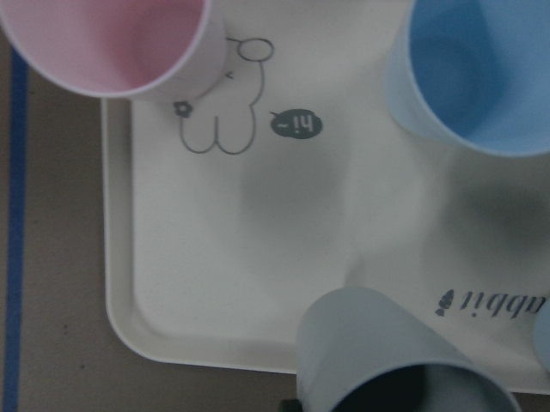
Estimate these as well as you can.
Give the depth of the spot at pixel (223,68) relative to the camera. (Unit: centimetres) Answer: around 21.4 centimetres
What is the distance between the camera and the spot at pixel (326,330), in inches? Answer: around 6.5 inches
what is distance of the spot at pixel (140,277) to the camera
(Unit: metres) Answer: around 0.237 metres
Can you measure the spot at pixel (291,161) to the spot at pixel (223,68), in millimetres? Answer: around 62 millimetres
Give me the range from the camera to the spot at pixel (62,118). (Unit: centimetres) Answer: around 22.9 centimetres
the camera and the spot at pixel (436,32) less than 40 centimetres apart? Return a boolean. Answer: true
